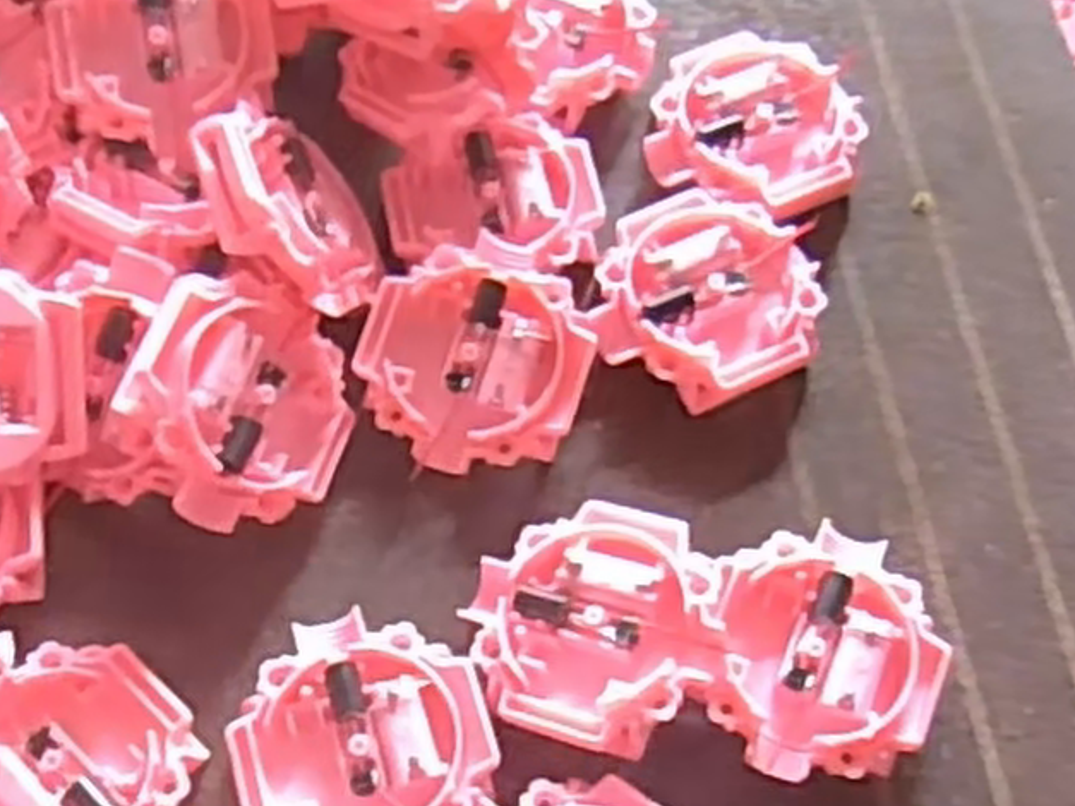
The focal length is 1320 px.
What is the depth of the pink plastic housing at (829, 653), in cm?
28.4
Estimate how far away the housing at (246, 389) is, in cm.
29.0
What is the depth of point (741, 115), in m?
0.332
